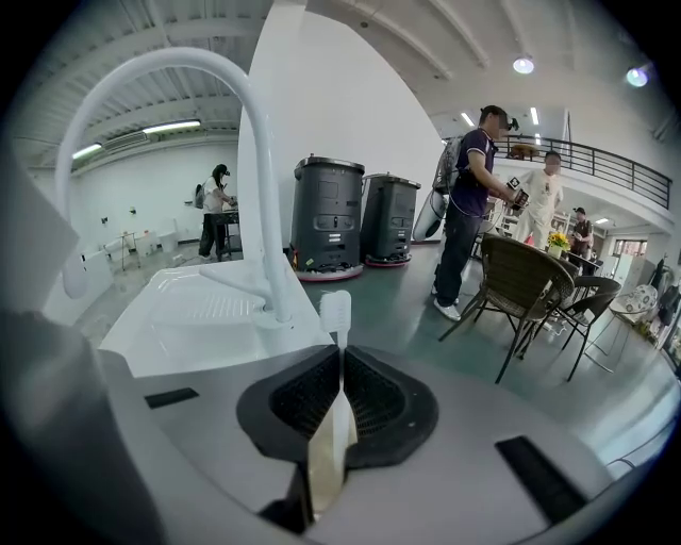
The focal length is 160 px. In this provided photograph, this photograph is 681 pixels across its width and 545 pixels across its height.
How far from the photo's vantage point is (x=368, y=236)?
186.2 centimetres

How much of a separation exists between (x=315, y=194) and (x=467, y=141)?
1.118m

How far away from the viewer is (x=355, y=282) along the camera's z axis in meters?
1.493

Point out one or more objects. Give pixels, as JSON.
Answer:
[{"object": "white toothbrush", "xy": [334, 318]}]

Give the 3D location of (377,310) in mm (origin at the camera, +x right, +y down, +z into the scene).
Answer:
(246, 298, 1126)

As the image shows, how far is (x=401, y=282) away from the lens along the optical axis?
1.553 m

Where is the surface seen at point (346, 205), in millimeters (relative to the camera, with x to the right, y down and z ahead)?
(28, -533, 1307)

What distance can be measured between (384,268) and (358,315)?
93.3 cm

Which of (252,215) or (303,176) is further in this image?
(303,176)

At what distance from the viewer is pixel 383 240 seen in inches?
68.30

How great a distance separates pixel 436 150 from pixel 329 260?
3231 mm

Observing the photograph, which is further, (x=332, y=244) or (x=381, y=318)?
(x=332, y=244)

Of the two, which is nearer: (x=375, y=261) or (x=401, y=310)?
(x=401, y=310)

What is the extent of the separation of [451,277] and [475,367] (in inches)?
24.30

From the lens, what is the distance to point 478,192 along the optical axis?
80.0 centimetres

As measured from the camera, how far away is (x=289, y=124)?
4.268ft

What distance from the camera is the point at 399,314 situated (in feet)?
3.568

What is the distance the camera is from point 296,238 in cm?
136.1
